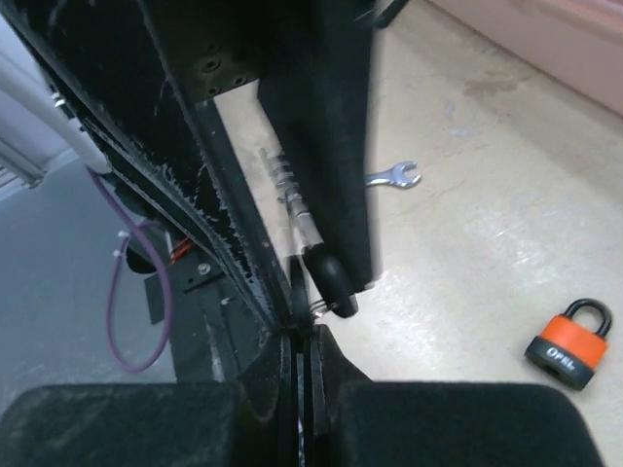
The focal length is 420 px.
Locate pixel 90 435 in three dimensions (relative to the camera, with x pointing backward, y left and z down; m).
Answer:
(-0.030, 0.016, 0.015)

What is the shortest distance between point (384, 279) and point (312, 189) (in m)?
0.317

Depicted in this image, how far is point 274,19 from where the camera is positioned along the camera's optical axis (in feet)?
0.320

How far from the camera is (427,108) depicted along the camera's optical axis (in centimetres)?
51.7

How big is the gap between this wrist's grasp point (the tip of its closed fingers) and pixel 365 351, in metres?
0.265

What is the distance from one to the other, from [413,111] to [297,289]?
0.454m

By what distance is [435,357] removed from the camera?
0.371 m

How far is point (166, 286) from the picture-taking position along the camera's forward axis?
0.494 metres

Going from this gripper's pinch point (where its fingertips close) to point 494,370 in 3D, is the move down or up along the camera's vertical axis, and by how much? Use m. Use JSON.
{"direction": "down", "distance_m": 0.086}

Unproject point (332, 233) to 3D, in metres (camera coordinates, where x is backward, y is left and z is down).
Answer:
(-0.119, -0.006, 0.000)

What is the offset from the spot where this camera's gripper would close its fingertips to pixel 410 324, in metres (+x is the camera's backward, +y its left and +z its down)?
(-0.245, -0.095, 0.057)

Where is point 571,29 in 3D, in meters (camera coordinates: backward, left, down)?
(-0.400, -0.246, -0.193)

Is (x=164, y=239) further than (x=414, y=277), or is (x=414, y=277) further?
(x=164, y=239)

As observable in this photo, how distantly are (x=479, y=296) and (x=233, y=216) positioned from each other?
13.45 inches

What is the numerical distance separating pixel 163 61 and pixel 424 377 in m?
0.353

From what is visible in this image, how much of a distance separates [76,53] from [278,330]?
0.078m

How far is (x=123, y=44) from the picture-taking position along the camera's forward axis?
0.072 meters

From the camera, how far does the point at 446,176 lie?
18.13 inches

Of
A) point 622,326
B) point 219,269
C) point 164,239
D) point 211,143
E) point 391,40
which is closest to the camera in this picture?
point 211,143

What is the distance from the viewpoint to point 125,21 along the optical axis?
0.070 meters

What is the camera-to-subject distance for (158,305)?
489mm

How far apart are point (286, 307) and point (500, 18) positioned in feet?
1.673

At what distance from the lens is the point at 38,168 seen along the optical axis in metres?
0.694

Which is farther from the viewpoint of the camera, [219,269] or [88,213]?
[88,213]

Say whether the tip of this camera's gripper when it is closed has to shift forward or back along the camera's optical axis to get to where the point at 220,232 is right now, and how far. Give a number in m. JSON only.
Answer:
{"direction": "back", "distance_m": 0.049}

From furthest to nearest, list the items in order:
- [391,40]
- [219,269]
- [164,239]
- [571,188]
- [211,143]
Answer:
1. [391,40]
2. [164,239]
3. [219,269]
4. [571,188]
5. [211,143]
